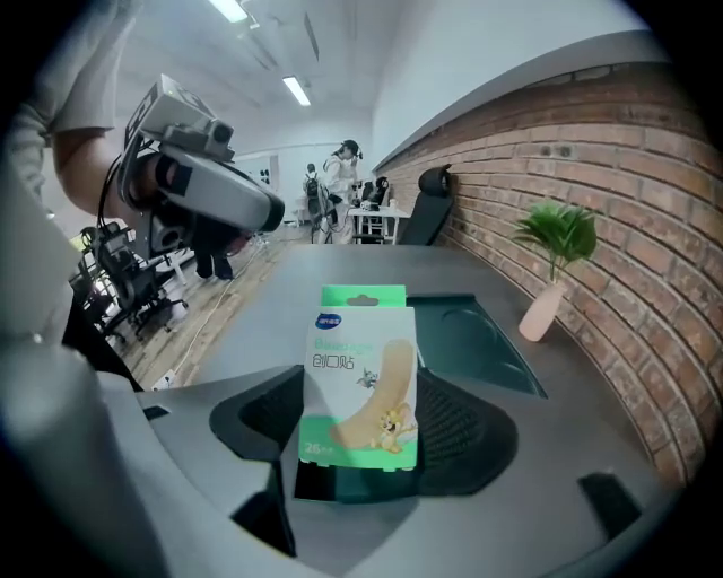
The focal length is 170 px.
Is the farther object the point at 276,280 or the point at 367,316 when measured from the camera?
the point at 276,280

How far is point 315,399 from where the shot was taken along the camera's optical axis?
8.3cm

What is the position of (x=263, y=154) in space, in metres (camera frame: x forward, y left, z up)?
(3.893, 2.887, 3.846)

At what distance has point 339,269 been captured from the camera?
20.80 inches

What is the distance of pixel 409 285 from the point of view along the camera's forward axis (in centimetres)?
46.3

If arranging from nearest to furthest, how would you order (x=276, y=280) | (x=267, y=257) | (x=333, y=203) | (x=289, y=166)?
(x=276, y=280) < (x=333, y=203) < (x=267, y=257) < (x=289, y=166)

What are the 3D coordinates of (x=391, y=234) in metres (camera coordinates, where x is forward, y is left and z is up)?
(1.873, -0.342, 0.564)

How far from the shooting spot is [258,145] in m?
3.610

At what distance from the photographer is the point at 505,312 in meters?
0.359

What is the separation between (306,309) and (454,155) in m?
1.128

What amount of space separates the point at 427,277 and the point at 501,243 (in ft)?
1.216

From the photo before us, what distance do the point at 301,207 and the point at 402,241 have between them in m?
4.248

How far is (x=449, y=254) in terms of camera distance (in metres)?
0.686

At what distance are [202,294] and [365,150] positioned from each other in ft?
15.155

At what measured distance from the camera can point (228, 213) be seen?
0.277ft

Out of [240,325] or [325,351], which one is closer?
[325,351]

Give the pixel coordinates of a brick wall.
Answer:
(633, 191)

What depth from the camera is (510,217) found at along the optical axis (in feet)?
1.600

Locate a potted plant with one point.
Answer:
[552,244]
